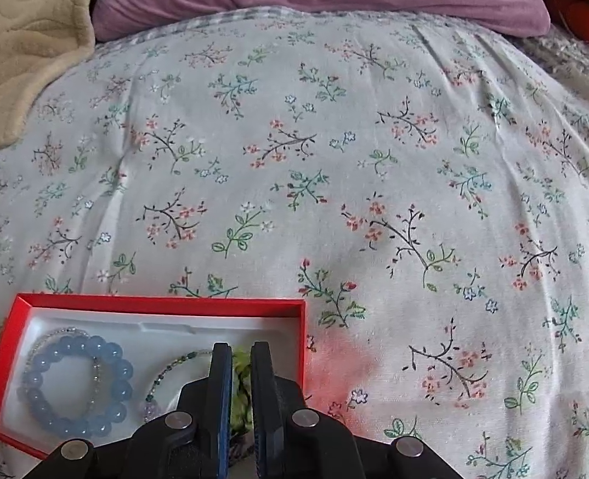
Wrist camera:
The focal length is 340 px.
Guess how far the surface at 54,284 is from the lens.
Maybe 8.5 inches.
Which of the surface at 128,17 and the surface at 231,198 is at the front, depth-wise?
The surface at 231,198 is the nearer one.
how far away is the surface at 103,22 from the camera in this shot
I'd estimate 17.1 inches.
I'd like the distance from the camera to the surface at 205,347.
Around 6.1 inches.
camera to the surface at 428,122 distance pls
Maybe 10.6 inches.
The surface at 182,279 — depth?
About 8.5 inches.
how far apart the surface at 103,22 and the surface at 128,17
My estimate is 2.1 inches.
